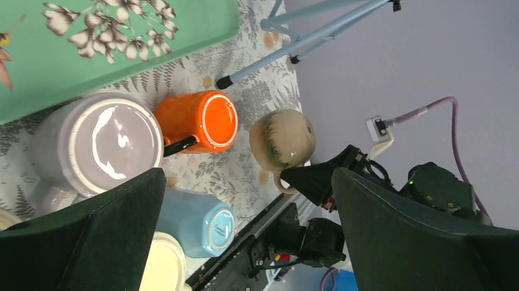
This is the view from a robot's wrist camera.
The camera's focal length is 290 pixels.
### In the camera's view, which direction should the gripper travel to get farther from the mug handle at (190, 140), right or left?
right

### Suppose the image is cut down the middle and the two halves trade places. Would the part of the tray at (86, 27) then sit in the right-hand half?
yes

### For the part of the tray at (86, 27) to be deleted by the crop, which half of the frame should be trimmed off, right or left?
left

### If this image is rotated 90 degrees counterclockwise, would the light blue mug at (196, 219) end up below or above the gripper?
below

